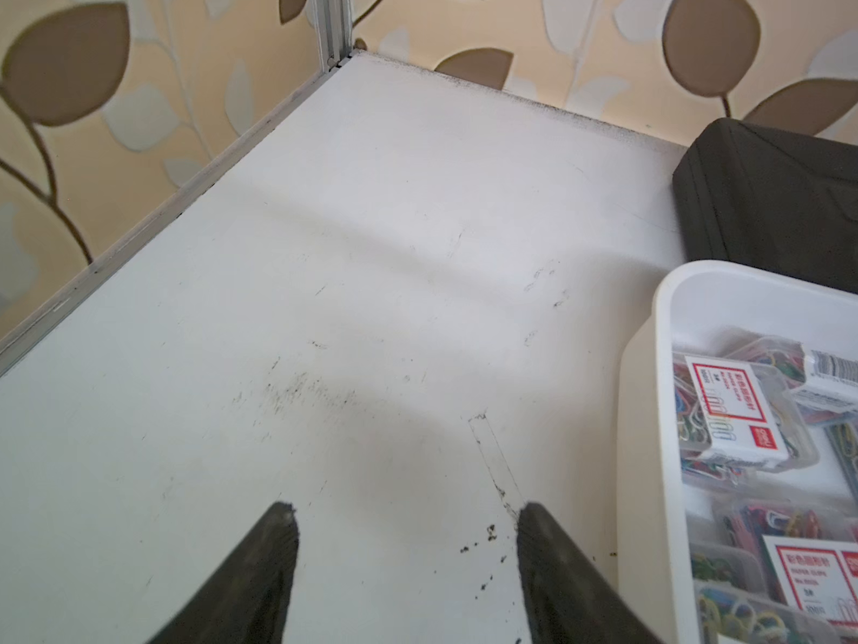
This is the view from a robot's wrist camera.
To point right at the black case seen at (794, 205), I need to shift 28 cm to the right and 4 cm up.
The left/right displacement of the storage box seen at (718, 304) relative to the tool tip is 19 cm to the right.
